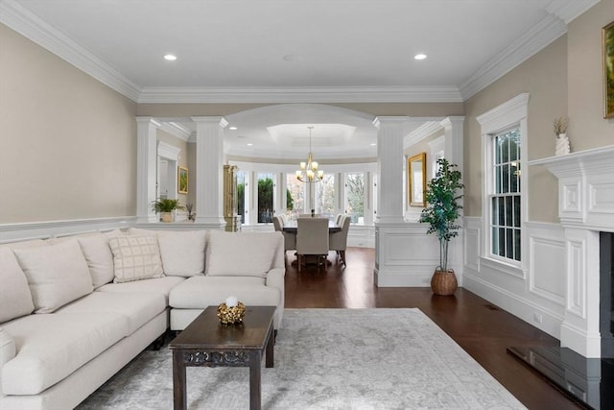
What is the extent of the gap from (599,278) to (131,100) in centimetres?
568

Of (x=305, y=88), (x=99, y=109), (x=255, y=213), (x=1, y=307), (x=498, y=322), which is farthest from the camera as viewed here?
(x=255, y=213)

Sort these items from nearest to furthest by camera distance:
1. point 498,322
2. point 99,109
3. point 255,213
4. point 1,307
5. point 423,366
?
1. point 1,307
2. point 423,366
3. point 498,322
4. point 99,109
5. point 255,213

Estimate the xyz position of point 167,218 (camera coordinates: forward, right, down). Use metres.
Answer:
(5.48, -2.05, 0.20)

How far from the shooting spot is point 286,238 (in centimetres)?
730

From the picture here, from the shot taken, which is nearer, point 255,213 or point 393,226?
point 393,226

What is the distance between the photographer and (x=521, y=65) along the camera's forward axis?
12.9 ft

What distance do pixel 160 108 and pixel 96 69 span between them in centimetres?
117

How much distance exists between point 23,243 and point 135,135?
2.97 metres

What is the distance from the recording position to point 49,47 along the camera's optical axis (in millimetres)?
3580

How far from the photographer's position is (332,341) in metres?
3.20

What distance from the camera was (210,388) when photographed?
2361mm

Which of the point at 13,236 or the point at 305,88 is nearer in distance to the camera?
the point at 13,236

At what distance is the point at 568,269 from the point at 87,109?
502 centimetres

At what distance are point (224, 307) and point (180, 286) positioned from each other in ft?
3.48

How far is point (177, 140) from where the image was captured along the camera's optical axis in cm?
747

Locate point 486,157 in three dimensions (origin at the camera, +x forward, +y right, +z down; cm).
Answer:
(472, 228, -60)

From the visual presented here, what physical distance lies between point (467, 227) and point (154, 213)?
4.58 metres

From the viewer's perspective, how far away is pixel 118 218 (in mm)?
4914

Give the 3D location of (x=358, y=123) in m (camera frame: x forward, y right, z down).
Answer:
(7.18, 0.99, -1.57)

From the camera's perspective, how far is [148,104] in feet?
17.8

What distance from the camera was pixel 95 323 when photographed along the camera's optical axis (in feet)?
7.31

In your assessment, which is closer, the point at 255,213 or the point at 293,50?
the point at 293,50
